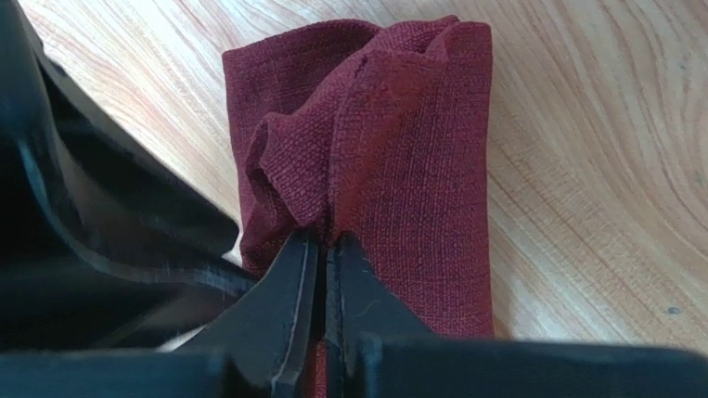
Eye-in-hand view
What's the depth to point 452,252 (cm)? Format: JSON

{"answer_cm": 17.0}

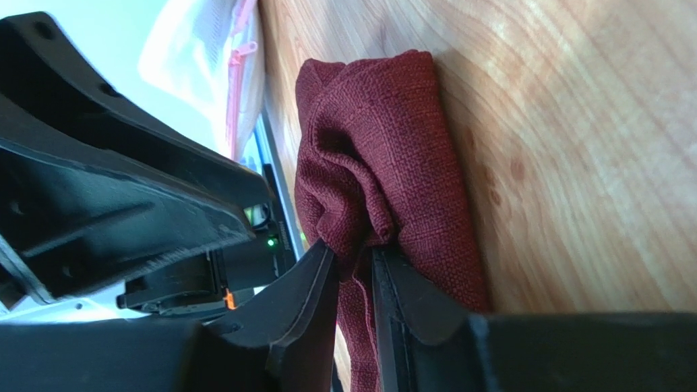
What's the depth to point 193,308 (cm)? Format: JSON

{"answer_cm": 40.1}

